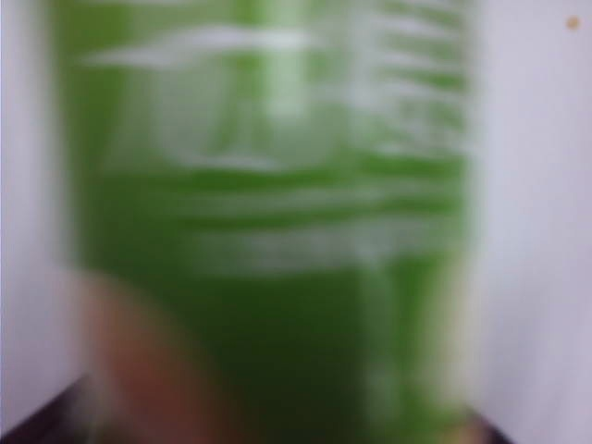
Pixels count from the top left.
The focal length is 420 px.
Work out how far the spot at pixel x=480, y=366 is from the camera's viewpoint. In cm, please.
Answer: roughly 11.1 cm
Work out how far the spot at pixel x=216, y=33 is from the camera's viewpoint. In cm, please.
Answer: roughly 10.3 cm
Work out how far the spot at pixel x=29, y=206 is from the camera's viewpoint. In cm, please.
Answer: roughly 10.1 cm
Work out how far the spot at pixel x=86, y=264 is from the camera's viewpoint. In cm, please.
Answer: roughly 10.3 cm
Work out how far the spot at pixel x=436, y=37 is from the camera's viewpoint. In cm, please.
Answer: roughly 10.3 cm
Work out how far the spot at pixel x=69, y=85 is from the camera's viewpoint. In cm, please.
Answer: roughly 10.0 cm
